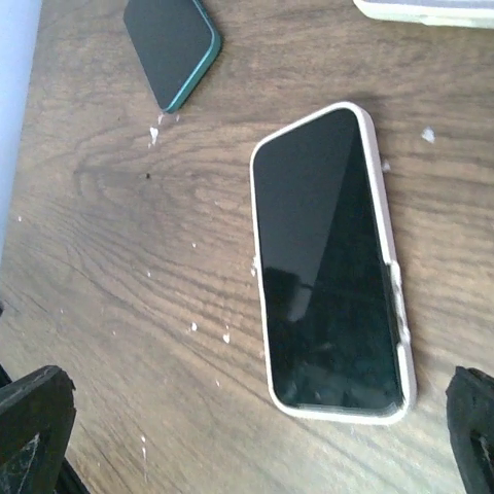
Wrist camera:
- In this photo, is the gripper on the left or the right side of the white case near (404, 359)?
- left
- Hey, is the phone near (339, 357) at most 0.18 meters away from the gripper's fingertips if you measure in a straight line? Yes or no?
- yes
